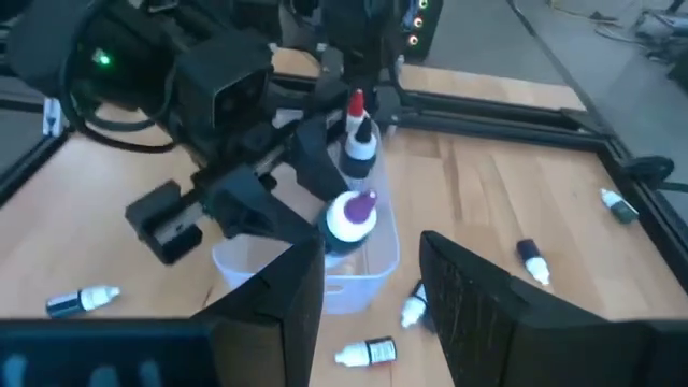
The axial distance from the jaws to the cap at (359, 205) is 7.8cm.
